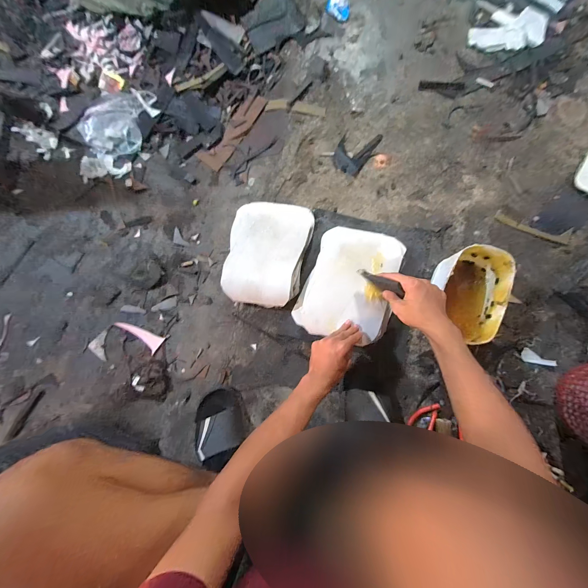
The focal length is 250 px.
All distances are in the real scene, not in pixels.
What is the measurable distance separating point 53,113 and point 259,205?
0.782 m

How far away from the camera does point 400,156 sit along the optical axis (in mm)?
675

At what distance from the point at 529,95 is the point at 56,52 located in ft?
4.736

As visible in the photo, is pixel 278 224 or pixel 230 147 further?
pixel 230 147

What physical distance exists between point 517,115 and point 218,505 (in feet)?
3.457

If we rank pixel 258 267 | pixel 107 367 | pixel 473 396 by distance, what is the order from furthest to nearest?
pixel 107 367
pixel 258 267
pixel 473 396

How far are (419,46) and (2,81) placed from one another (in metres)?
1.311

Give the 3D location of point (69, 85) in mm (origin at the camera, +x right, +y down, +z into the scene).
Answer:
(-732, -678, 824)

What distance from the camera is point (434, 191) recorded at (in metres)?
0.663

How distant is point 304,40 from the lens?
74.7cm

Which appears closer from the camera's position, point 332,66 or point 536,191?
point 536,191

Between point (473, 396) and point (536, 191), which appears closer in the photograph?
point (473, 396)

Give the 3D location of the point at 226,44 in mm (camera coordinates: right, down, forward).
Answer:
(-208, -767, 778)

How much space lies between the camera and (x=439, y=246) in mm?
640

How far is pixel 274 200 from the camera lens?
688 mm

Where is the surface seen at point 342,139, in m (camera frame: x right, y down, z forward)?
(0.134, -0.428, 0.701)

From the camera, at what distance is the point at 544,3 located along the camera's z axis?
69.8cm

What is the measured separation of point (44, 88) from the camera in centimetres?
81.1

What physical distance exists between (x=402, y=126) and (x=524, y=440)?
73.7 cm

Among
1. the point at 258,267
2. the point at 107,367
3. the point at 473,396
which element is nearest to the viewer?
the point at 473,396

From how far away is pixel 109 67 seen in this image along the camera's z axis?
0.811m

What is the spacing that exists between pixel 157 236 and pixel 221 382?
1.551 feet

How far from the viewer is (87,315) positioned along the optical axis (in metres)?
0.718
